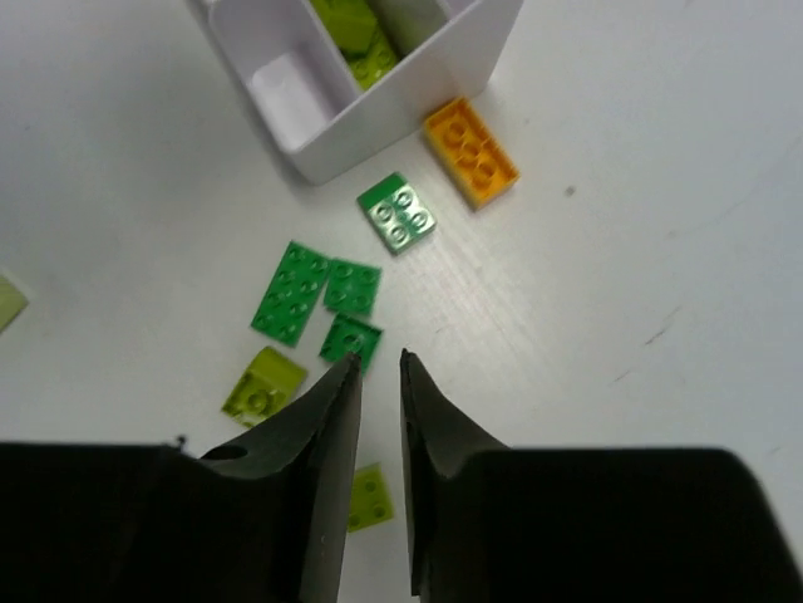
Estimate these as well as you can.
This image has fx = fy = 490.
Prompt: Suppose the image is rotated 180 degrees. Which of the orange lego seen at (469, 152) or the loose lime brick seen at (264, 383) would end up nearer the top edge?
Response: the loose lime brick

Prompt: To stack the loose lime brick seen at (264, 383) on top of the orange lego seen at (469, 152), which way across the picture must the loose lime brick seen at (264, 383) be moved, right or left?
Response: right

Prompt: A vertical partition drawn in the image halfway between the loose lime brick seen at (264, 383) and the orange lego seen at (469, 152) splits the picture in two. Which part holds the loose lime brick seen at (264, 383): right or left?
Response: left

